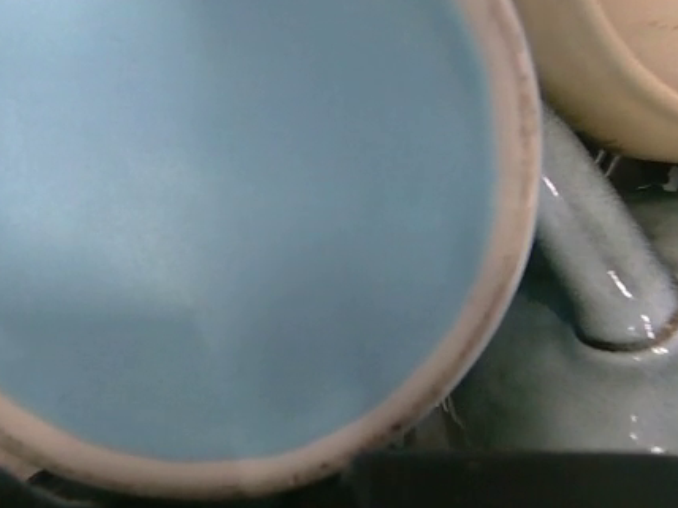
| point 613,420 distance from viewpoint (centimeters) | 11.1 |
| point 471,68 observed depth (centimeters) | 7.5 |
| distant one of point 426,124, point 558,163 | point 558,163 |
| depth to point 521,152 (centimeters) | 7.6 |
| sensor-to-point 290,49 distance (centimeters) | 7.0 |
